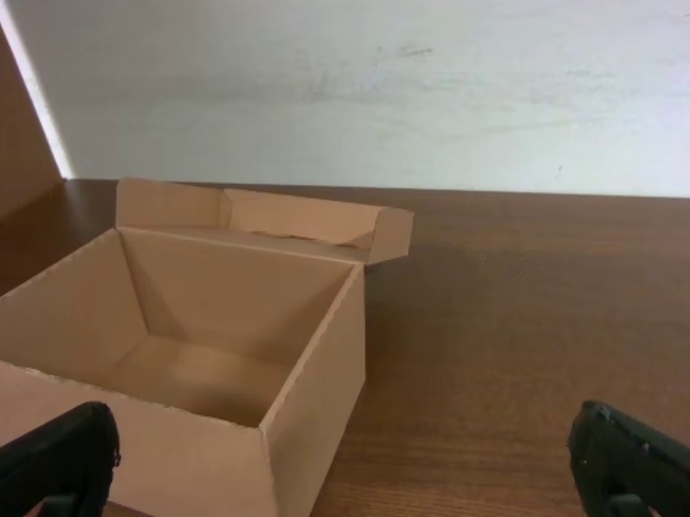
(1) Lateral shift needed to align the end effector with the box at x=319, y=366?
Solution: Estimate: 0.6in left.
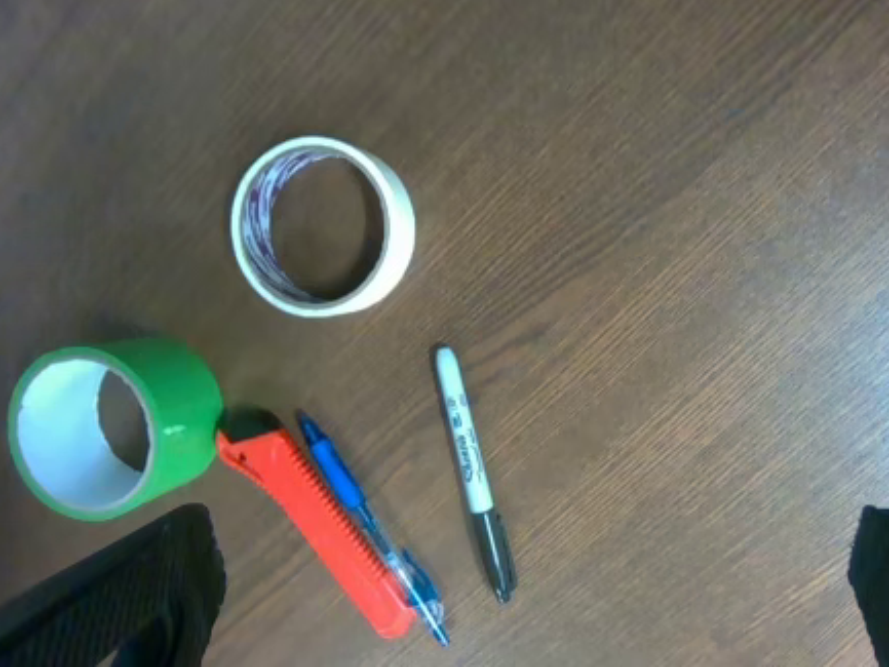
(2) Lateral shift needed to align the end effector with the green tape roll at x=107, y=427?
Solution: Estimate: 10.1in left.
